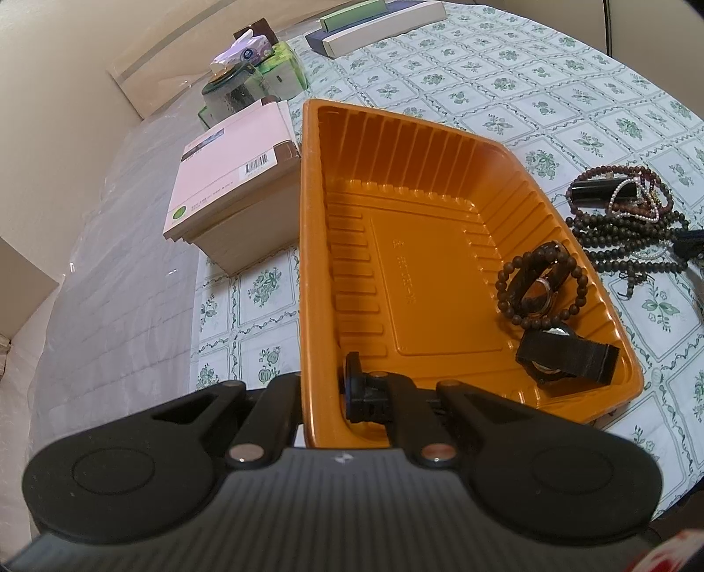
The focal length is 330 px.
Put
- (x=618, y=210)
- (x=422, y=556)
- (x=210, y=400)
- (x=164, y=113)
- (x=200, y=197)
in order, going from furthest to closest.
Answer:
1. (x=164, y=113)
2. (x=200, y=197)
3. (x=618, y=210)
4. (x=210, y=400)
5. (x=422, y=556)

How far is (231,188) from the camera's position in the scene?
12.41 inches

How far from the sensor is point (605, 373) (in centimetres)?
14.1

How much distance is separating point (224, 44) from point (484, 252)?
181.1cm

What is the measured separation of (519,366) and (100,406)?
0.57 meters

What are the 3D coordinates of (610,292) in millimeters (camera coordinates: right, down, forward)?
(226, 11, 212)

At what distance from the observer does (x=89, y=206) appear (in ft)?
3.20

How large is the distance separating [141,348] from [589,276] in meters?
0.54

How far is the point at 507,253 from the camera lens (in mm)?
270

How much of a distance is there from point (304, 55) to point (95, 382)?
102.0 centimetres

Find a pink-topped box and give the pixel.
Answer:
(229,176)

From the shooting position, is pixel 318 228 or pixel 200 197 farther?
pixel 200 197

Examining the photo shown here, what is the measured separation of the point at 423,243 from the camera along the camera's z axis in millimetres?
264

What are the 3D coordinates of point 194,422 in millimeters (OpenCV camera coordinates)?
(-34, 32, 63)

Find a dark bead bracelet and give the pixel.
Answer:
(505,281)

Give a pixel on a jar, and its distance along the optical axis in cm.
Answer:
(229, 88), 48.1 cm

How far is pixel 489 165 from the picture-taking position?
0.30 metres

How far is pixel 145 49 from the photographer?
1.23 metres

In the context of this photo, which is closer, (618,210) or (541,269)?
(541,269)

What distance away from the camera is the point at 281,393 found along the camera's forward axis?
0.290 feet

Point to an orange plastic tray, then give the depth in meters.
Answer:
[395, 144], 0.280 meters
